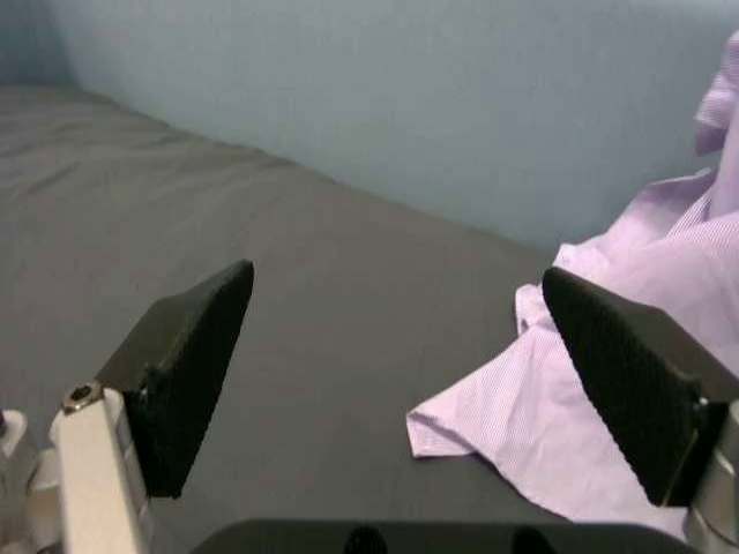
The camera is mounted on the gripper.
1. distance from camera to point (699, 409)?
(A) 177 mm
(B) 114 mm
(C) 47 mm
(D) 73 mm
D
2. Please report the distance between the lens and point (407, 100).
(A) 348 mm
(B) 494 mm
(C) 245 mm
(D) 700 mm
D
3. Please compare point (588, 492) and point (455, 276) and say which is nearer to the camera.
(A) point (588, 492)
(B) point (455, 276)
A
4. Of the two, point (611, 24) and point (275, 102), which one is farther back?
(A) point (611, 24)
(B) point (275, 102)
B
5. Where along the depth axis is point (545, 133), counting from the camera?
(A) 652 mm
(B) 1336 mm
A
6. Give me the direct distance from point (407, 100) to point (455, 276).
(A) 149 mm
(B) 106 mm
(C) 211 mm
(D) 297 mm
D
